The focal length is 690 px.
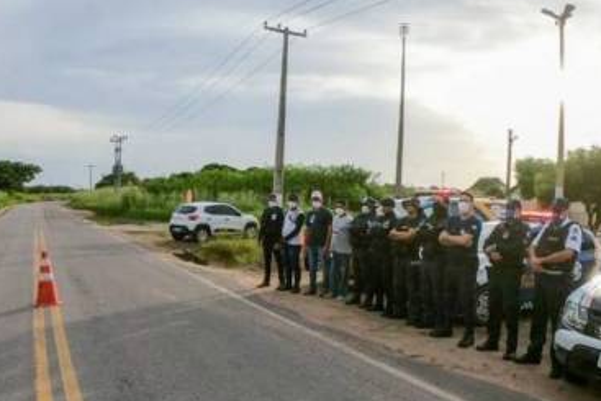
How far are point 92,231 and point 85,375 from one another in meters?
29.2

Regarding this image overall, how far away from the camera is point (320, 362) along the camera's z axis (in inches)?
289

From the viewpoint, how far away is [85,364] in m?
6.98

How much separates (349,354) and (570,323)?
2490mm

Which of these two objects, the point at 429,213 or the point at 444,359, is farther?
the point at 429,213

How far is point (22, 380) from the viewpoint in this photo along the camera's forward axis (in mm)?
6345

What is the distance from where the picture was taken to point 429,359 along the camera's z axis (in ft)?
25.6

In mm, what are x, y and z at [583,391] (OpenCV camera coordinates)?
(2744, 1859, 6571)

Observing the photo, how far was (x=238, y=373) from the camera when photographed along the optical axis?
6734 mm

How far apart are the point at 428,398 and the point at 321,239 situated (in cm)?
722

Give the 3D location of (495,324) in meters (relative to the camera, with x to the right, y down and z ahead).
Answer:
(2.39, 1.54, 8.42)

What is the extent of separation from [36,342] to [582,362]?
5952 millimetres

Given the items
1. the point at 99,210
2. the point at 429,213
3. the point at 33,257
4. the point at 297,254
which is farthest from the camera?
the point at 99,210

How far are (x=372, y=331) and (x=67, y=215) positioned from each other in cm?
5529

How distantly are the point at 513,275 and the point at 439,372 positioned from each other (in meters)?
1.65

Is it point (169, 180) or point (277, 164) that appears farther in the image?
point (169, 180)

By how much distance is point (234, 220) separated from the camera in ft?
98.2

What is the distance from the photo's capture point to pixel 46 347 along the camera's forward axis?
7.74 metres

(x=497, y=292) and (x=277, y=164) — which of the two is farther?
(x=277, y=164)

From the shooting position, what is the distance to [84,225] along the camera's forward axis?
41.8 m

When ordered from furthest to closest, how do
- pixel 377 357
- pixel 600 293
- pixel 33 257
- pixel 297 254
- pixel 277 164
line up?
pixel 277 164, pixel 33 257, pixel 297 254, pixel 377 357, pixel 600 293

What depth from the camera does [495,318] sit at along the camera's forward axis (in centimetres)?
841

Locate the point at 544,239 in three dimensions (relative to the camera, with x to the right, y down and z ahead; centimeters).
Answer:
(271, 45, 774)
